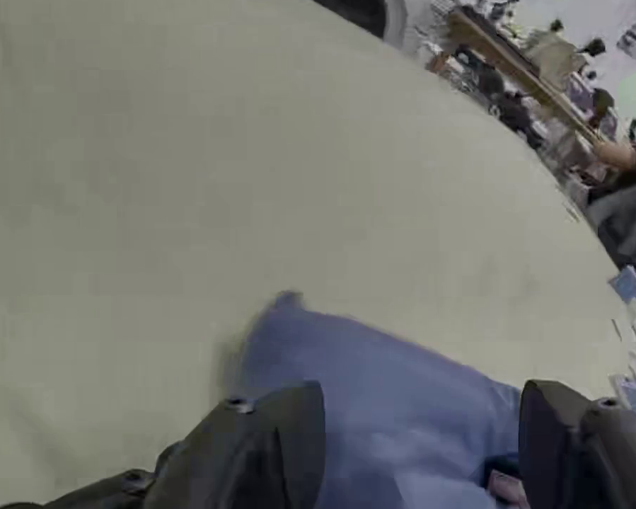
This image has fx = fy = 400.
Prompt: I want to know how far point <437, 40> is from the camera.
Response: 49.2 inches

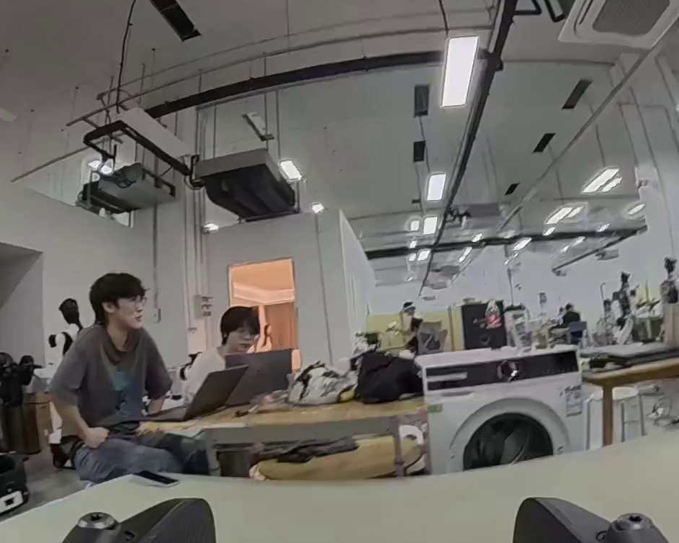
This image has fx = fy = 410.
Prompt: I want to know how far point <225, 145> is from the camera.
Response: 281.6 inches

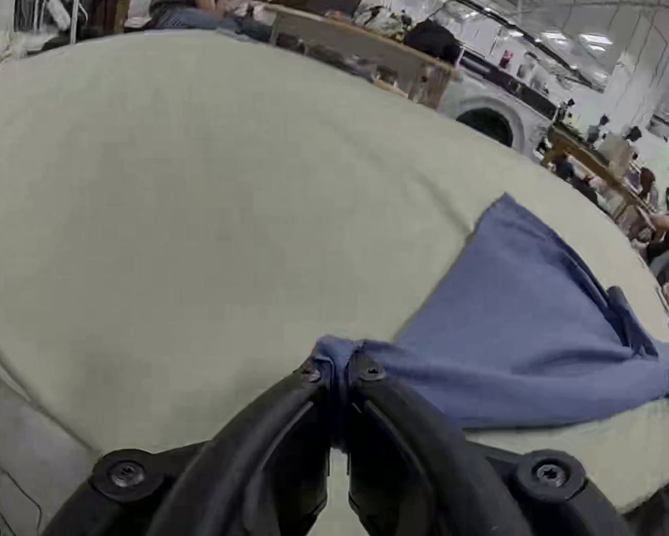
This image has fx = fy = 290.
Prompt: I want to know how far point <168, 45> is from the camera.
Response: 20.1 inches

